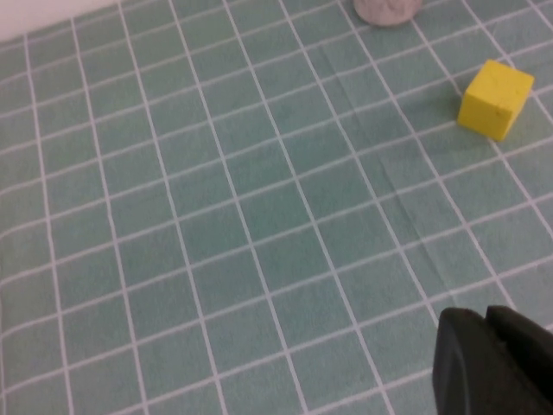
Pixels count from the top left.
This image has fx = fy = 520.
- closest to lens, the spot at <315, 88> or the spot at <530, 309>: spot at <530, 309>
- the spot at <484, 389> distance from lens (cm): 8.1
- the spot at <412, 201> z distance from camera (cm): 39.2
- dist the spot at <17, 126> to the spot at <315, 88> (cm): 27.4
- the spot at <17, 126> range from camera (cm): 48.5
